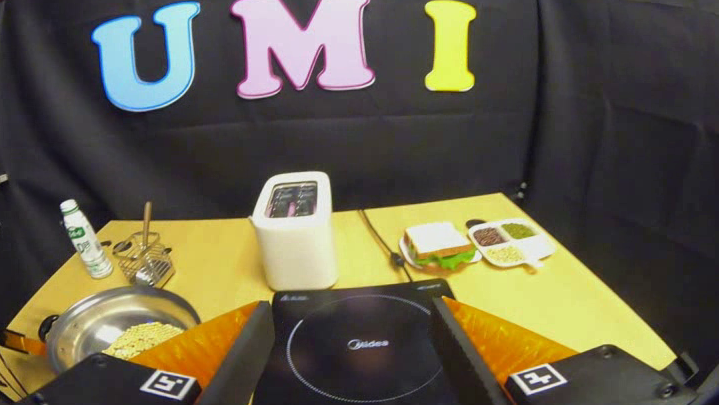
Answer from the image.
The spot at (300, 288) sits 551 mm from the camera.
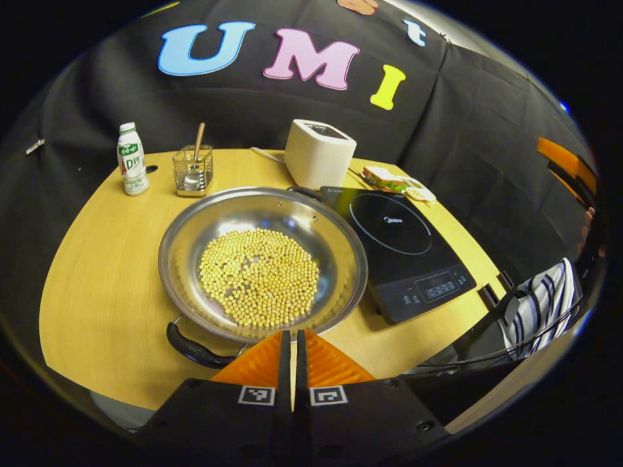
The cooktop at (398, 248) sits 341 mm from the camera.
